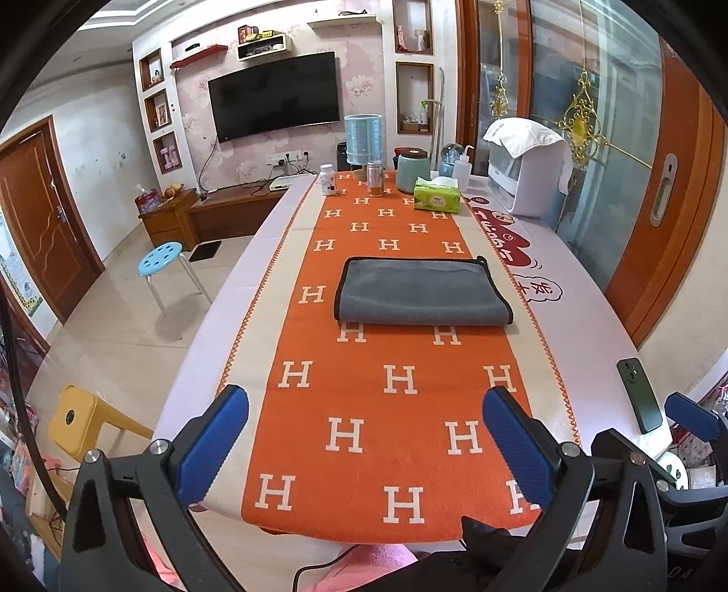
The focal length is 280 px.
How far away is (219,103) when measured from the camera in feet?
5.489

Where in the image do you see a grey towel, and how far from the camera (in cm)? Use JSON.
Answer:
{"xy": [421, 292], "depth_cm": 49.0}

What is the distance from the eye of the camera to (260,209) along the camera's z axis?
207.0 cm

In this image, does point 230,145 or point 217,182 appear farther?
point 217,182

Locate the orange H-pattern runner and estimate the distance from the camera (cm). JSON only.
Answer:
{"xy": [391, 401], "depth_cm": 35.7}

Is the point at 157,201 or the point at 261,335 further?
the point at 157,201

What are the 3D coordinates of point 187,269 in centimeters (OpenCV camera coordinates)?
(-109.4, -24.7, 149.2)

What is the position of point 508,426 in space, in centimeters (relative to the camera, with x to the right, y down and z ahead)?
(5.3, 4.3, 8.6)

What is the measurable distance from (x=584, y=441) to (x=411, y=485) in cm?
26.0

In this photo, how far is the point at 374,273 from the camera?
21.02 inches

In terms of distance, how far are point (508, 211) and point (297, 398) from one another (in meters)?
0.795

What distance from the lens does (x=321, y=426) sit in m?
0.333

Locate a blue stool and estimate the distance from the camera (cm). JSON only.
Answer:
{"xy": [162, 260], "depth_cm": 123.0}

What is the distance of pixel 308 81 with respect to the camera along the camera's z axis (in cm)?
162.7

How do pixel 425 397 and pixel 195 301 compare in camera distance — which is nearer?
pixel 425 397

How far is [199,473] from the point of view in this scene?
0.213 ft

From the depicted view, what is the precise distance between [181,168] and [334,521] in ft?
9.622

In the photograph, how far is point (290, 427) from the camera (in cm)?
33.2

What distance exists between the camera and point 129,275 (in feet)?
6.790

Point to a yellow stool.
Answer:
(80, 419)

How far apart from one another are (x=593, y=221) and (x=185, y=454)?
107.3cm
